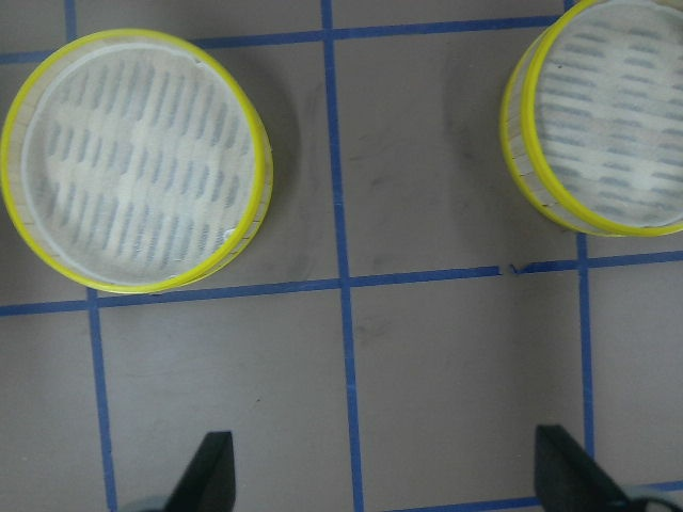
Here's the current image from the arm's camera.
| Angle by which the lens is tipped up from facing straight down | 4° |
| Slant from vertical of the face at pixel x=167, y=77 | 79° |
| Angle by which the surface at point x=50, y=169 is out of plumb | 74° |
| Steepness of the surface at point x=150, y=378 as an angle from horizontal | 0° |
